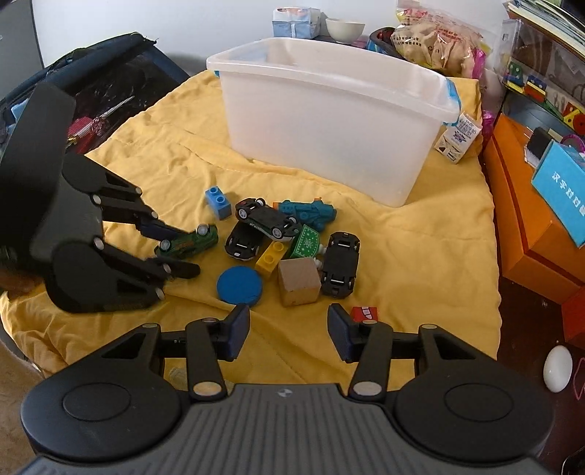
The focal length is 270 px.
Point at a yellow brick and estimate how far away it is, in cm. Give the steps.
Position in the image: (270, 257)
Edge pixels: (260, 272), (281, 243)
Size in the image = √((281 - 260)² + (272 - 243)²) = 36 px
Real size ≈ 3.3 cm
Distance = focal length · real size / size in the image = 270 · 3.3 / 36 = 24.8 cm
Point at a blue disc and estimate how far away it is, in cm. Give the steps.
Position in the image: (240, 285)
Edge pixels: (216, 282), (262, 288)
Size in the image = √((262 - 216)² + (288 - 282)²) = 46 px
Real size ≈ 4.0 cm
Distance = focal length · real size / size in the image = 270 · 4.0 / 46 = 23.5 cm
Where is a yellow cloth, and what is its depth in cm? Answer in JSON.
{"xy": [420, 255], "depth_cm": 25.4}
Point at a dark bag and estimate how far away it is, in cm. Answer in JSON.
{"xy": [109, 73], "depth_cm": 45.3}
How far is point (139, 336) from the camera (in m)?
0.08
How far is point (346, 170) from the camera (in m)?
0.29
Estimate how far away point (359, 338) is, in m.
0.09
